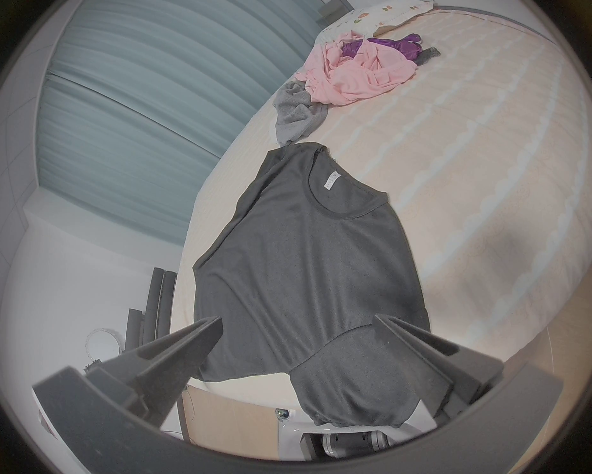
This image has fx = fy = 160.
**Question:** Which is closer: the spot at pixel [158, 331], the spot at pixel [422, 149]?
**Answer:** spot at pixel [422, 149]

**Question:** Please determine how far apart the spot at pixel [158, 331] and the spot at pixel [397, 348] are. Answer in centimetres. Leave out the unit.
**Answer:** 242

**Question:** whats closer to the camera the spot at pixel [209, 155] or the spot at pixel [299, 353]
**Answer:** spot at pixel [299, 353]

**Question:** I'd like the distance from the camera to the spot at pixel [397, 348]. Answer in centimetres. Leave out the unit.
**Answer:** 6

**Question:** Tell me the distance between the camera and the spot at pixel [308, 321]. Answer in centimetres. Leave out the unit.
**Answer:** 20

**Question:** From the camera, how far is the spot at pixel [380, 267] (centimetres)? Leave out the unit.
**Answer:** 16

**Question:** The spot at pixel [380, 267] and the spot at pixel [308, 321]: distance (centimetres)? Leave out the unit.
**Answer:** 11

